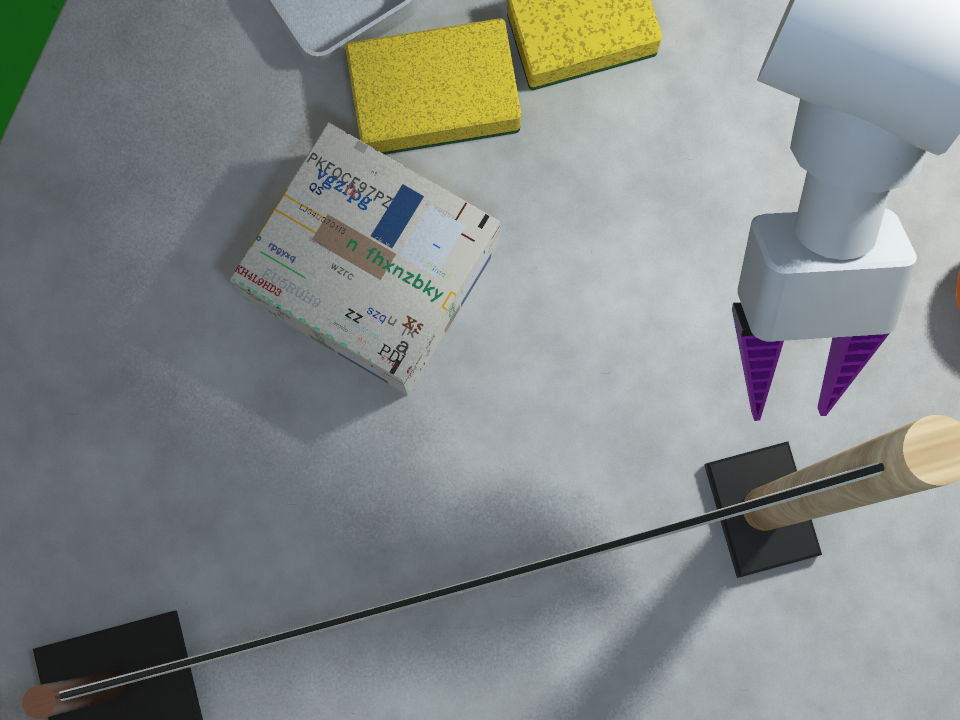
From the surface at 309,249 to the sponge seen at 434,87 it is 15.0 cm.
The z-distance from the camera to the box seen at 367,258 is 106.8 cm.
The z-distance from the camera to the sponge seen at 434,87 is 111.9 cm.
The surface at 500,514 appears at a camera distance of 111.3 cm.
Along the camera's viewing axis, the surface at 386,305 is 106.3 cm out.
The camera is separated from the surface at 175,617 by 109.0 cm.
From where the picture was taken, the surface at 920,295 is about 113.5 cm away.
